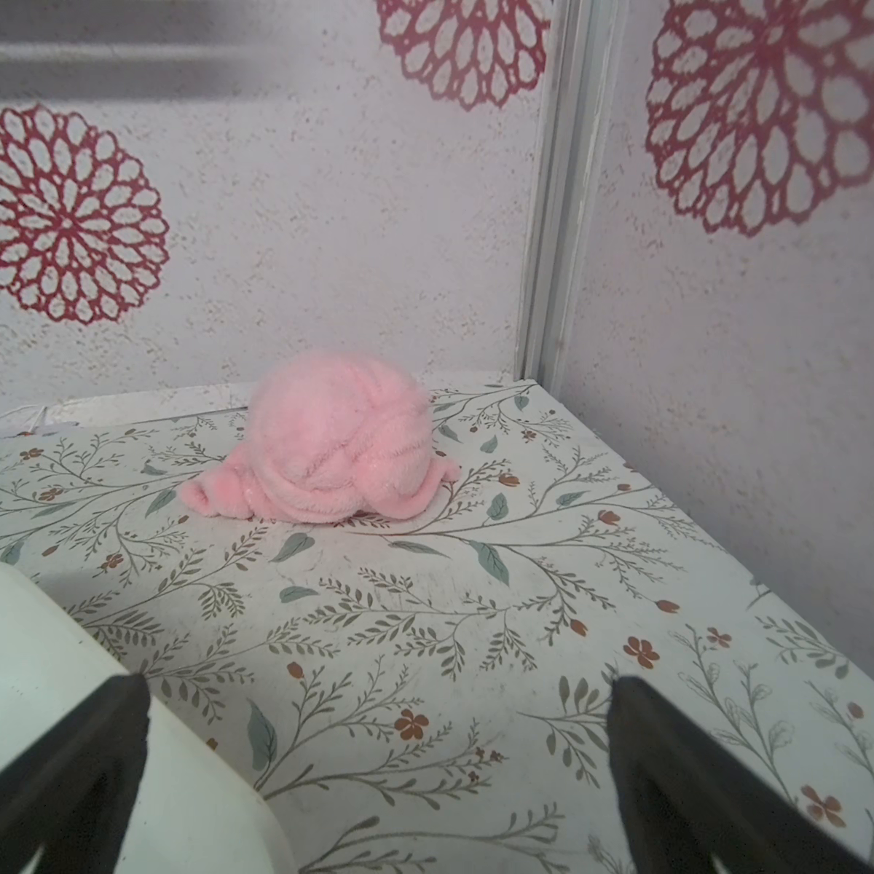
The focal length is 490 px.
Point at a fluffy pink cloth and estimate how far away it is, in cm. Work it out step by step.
Pixel: (333, 453)
Edges: (319, 352), (319, 522)
Size in the image = 522 - 352 = 170 px
Actual size ~ 11.1 cm
Depth = focal length * actual size / size in the image = 490 * 11.1 / 170 = 32.0 cm
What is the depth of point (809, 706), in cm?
22.9
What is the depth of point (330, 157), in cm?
45.4
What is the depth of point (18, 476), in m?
0.403
